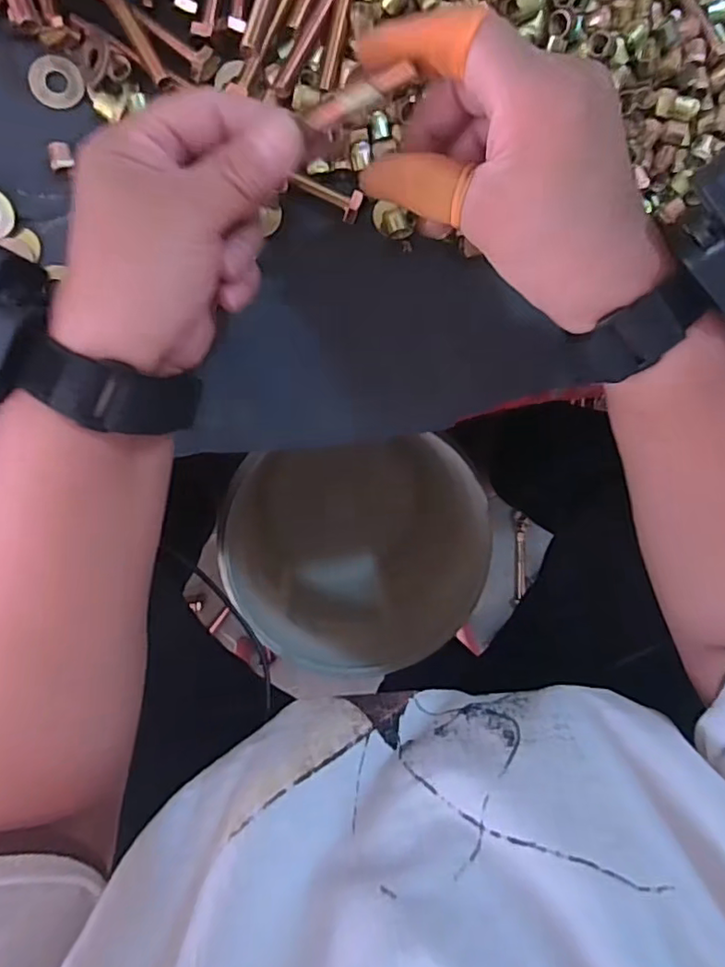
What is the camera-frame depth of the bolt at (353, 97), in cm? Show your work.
Edges: (309, 127), (413, 65)
Physical size across the line of sight ~ 4.5 cm
Apparent size = sqrt((413 - 309)**2 + (127 - 65)**2) = 121 px
Focal length ~ 580 px
Distance = focal length * physical size / apparent size = 580 * 4.5 / 121 = 21.6 cm
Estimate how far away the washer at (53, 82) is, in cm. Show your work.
Edges: (28, 83), (85, 83)
Physical size across the line of sight ~ 2.8 cm
Apparent size = 85 - 28 = 57 px
Distance = focal length * physical size / apparent size = 580 * 2.8 / 57 = 28.5 cm
